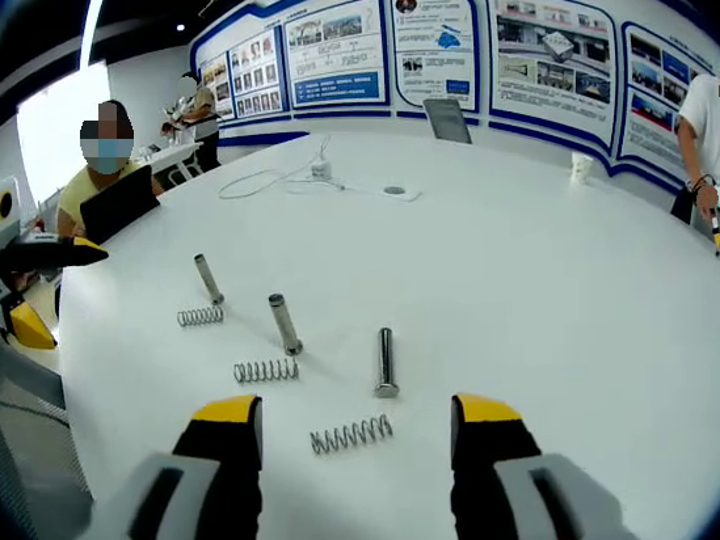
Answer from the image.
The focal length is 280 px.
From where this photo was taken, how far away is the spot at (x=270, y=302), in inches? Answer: Its depth is about 7.3 inches.
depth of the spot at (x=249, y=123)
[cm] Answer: Close to 310.5 centimeters.
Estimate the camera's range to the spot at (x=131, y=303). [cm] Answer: It's roughly 27.3 centimeters from the lens.
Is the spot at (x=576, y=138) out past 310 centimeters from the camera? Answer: No
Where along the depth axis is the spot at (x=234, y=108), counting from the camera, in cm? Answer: I'd say 308.9 centimeters.
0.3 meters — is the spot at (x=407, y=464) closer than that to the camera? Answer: Yes
